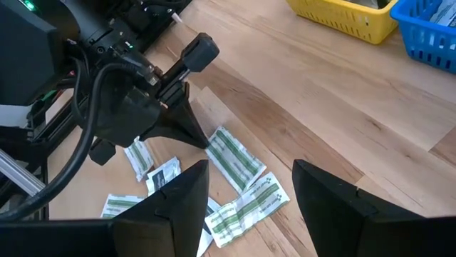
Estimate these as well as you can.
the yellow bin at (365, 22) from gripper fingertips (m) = 0.19
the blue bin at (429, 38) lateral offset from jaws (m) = right by 0.14
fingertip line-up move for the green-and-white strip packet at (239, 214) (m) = left by 0.00 and down by 0.11
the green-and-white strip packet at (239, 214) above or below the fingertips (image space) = below
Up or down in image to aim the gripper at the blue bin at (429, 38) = up
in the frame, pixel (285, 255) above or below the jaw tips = below
